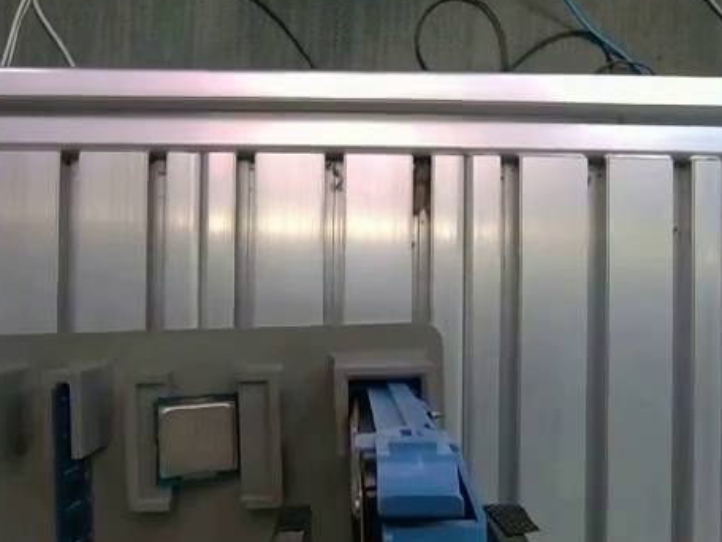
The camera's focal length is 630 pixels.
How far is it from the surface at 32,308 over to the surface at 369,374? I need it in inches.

~6.3 in.

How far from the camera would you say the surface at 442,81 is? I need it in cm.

~28.7 cm.

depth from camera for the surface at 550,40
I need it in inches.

~45.8 in.

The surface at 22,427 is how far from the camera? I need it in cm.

~26.8 cm.

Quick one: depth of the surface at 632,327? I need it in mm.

~287 mm.

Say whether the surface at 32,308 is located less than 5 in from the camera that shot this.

No.

